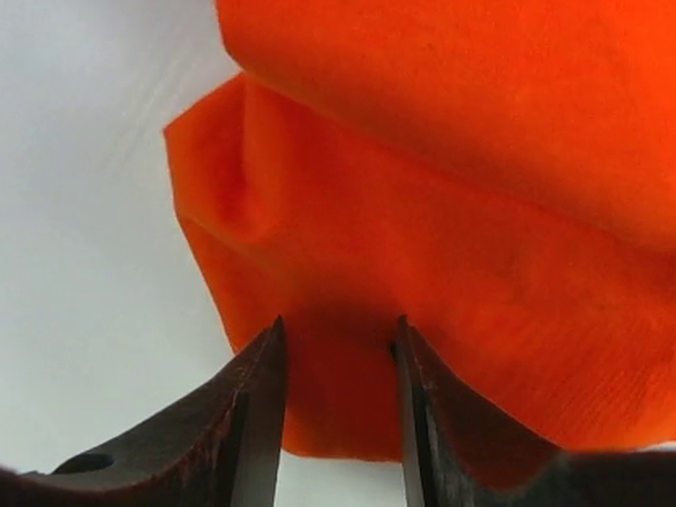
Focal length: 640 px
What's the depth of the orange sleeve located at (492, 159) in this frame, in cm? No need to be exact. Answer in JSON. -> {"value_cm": 13}
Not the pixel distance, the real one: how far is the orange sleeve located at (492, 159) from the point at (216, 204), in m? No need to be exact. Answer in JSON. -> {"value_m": 0.06}
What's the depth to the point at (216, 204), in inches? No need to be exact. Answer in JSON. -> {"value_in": 6}
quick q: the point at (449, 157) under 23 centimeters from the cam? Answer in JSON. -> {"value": true}
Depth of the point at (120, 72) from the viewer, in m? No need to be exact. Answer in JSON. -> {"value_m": 0.15}
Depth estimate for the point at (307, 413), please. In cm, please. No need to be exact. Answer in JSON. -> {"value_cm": 16}
